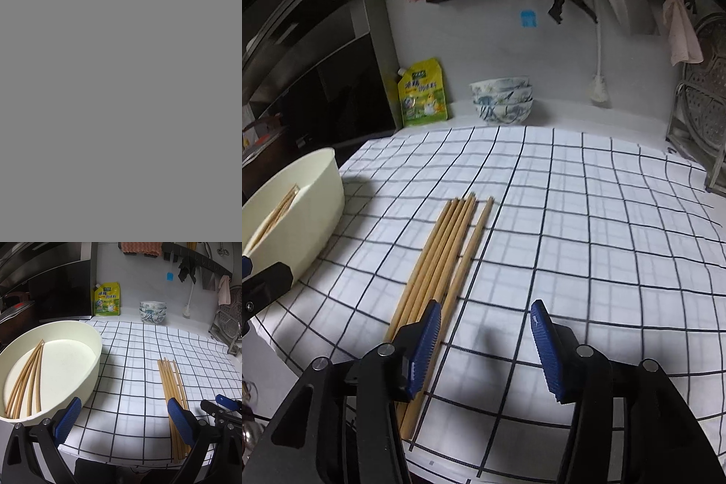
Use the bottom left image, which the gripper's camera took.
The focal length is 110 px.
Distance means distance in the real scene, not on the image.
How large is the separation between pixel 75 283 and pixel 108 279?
0.159 meters

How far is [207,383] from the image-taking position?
0.236 meters

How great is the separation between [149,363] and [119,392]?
11.3 cm

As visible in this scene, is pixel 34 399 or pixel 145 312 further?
pixel 145 312

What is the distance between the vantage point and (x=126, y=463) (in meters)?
0.113

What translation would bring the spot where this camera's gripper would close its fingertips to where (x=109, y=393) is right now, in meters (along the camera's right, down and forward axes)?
(-0.026, 0.020, 0.083)

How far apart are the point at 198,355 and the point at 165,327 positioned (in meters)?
0.168

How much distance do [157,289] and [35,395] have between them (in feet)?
2.003

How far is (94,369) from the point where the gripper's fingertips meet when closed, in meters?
0.057

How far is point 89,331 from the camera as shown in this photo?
257 millimetres

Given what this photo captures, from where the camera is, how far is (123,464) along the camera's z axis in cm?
11.3

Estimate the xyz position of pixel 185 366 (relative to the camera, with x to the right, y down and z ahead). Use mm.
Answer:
(177, 9, 279)

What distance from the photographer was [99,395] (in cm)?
20.8

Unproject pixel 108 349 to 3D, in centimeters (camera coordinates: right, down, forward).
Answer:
(-3.5, -3.7, 31.7)

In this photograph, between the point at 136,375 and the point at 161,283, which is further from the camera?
the point at 161,283

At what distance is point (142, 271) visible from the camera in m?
0.405

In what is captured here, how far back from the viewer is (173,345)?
1.162ft

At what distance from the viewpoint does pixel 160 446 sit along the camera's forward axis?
0.443 ft

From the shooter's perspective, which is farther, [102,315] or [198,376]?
[102,315]

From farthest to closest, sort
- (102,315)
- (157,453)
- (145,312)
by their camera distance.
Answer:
(102,315) → (145,312) → (157,453)

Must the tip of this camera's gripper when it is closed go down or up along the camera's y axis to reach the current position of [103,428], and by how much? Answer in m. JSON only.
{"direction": "down", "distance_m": 0.065}

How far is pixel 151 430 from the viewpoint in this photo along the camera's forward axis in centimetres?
15.8

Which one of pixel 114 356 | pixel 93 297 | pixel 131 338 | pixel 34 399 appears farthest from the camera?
pixel 93 297

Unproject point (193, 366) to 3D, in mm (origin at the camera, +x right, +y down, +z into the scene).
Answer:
(206, 9, 281)

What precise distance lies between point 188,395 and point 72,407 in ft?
0.755

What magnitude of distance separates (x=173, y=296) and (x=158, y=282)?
0.342 ft

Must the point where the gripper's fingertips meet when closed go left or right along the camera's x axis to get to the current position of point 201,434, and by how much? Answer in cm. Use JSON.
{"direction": "right", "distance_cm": 4.8}
